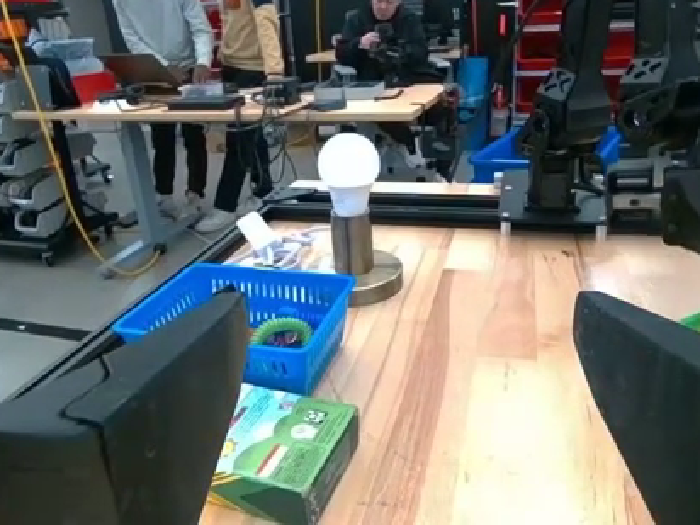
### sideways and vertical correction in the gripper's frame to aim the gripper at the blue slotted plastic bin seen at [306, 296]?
Left: 6.1 centimeters / down: 15.8 centimeters

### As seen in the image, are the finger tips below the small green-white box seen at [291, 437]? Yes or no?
No

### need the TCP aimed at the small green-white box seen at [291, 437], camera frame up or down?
Down

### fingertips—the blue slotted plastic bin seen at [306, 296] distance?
35.6 centimeters

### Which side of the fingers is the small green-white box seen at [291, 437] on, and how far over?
Left: 5.5 centimeters

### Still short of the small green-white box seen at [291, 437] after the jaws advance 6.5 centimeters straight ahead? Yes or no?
Yes

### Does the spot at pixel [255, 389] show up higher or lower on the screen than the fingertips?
Lower

